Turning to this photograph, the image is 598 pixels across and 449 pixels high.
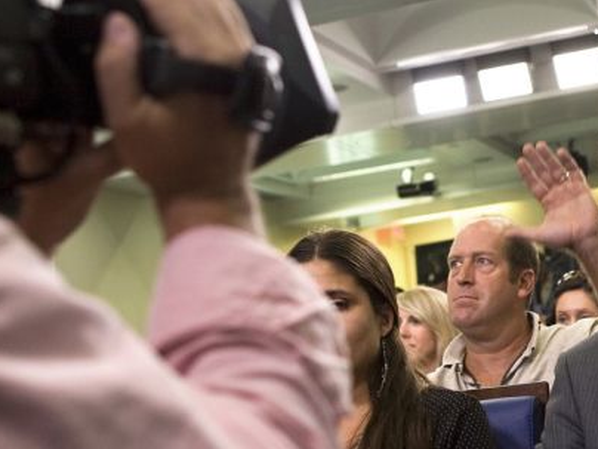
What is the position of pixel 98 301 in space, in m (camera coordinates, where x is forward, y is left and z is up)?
(0.67, 0.11, -0.04)

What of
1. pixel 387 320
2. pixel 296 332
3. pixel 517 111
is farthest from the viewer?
pixel 517 111

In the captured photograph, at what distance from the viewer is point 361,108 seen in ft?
26.5

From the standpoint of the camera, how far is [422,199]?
40.2ft

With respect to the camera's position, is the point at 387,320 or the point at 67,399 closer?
the point at 67,399

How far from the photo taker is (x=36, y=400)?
0.58 metres

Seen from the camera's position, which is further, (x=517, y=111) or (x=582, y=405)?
(x=517, y=111)

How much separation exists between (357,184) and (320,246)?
32.6 ft

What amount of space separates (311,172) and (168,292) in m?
10.7

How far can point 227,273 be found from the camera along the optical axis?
28.2 inches

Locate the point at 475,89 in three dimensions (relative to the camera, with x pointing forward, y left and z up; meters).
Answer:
(7.63, -1.19, 0.92)

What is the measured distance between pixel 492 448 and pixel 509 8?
538 centimetres

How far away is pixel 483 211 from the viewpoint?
11975 mm

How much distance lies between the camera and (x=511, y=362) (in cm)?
332

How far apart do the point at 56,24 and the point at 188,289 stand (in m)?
0.20

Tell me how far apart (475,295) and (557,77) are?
432 cm

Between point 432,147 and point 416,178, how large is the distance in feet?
6.06

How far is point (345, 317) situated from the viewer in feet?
7.35

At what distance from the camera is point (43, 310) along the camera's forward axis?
596 millimetres

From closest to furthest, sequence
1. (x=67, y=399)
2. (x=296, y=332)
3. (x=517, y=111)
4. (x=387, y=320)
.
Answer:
1. (x=67, y=399)
2. (x=296, y=332)
3. (x=387, y=320)
4. (x=517, y=111)

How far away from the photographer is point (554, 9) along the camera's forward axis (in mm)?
6860

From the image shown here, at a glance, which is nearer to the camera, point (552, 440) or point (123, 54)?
point (123, 54)

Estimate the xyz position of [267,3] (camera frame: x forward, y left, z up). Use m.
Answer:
(0.86, 0.02, 0.17)
